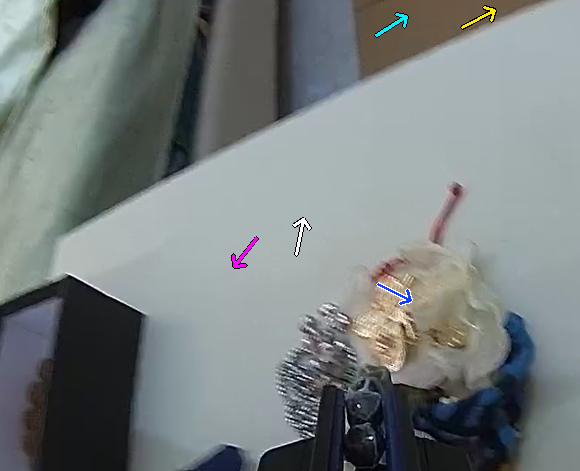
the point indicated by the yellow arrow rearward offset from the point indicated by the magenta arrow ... 60.7 cm.
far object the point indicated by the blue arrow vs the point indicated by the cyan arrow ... The point indicated by the cyan arrow.
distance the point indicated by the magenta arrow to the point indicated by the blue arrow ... 11.4 cm.
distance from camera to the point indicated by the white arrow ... 28.4 cm.
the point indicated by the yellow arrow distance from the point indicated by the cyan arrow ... 19.2 cm.
